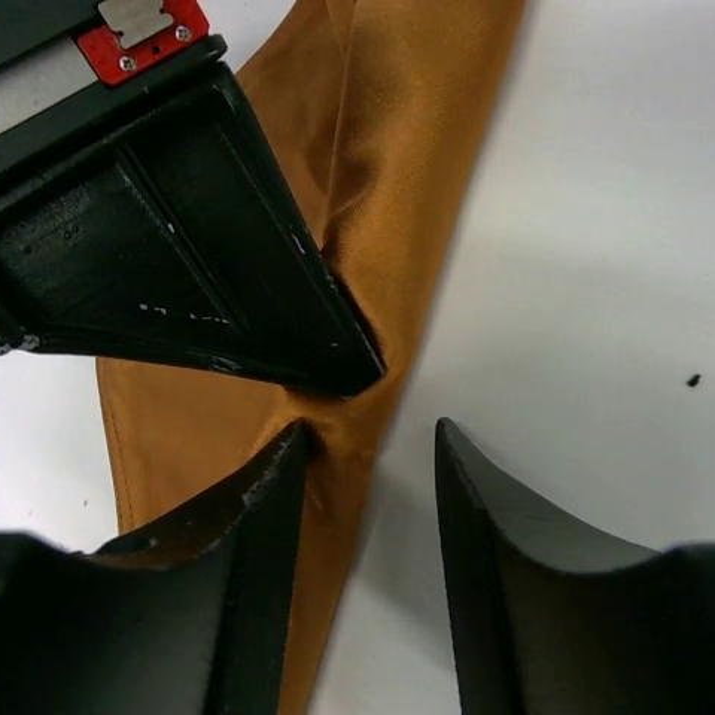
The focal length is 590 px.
Q1. Left/right offset of the cloth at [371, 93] with respect to the end effector? In meters, please. Use signs: + is left.
A1. -0.002

Q2. Please estimate how far the cloth lies ahead of the gripper tips along its pointing axis. In meters, please.
A2. 0.069

